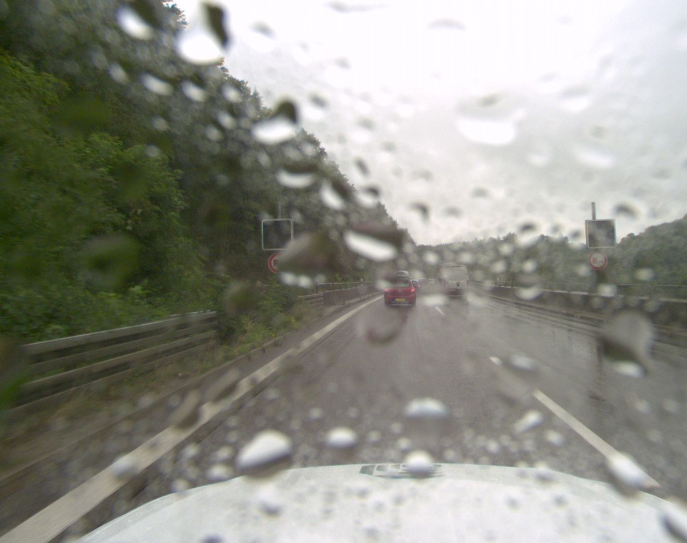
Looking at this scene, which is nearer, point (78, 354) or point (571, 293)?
point (78, 354)

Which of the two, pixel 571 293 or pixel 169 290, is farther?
pixel 571 293

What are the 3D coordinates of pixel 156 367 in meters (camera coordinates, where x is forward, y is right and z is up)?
(7.70, -2.70, -1.40)

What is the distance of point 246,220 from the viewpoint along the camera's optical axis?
1808 centimetres

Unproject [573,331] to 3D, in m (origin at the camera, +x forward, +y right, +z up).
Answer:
(18.52, 8.98, -2.31)

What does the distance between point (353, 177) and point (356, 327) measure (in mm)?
7210

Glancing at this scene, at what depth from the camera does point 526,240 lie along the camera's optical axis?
19287 mm

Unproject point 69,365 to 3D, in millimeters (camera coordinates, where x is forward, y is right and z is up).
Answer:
(5732, -2905, -1000)

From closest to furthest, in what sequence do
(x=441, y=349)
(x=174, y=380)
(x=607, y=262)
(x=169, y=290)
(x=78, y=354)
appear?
(x=78, y=354)
(x=174, y=380)
(x=441, y=349)
(x=169, y=290)
(x=607, y=262)

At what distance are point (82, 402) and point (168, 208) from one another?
9.45 metres

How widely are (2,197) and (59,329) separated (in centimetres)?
266

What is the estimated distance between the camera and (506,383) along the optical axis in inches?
276

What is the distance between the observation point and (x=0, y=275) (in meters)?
8.73

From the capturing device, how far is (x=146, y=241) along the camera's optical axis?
44.4 feet

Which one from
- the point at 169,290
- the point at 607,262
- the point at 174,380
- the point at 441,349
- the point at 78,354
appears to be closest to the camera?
the point at 78,354

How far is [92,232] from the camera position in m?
12.0

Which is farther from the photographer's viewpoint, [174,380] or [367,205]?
[367,205]

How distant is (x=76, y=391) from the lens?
580cm

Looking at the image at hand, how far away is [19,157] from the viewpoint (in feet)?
31.5

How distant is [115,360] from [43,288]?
269cm

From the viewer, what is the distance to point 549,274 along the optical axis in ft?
62.1

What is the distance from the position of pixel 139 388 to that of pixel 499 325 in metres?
35.6

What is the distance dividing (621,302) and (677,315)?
569 centimetres
